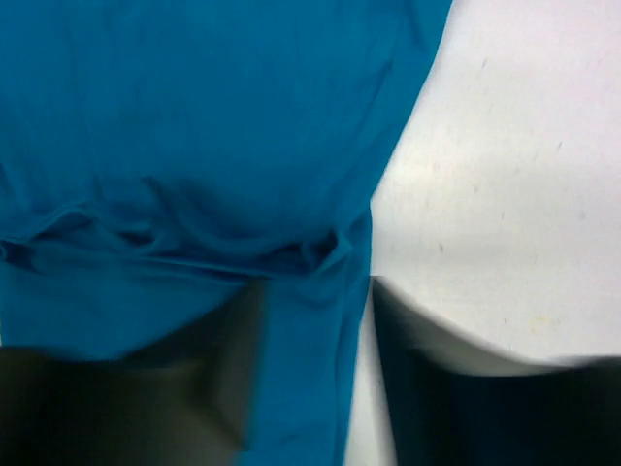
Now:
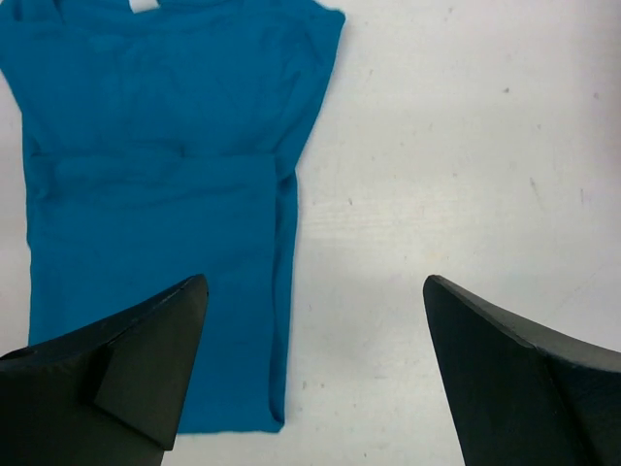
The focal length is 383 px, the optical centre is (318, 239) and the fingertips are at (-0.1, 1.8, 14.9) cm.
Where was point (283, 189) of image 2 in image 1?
[355, 235]
